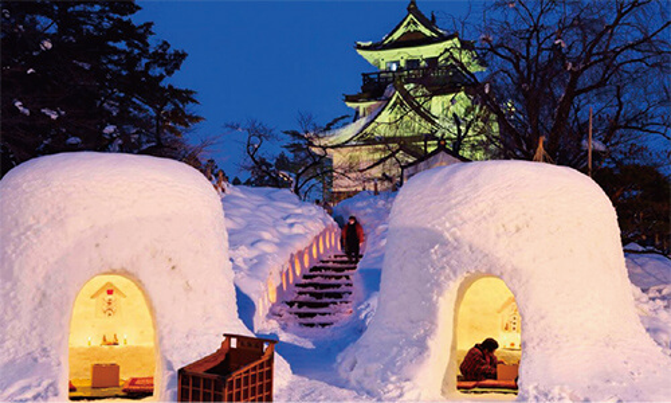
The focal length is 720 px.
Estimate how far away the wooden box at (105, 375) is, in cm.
871.9
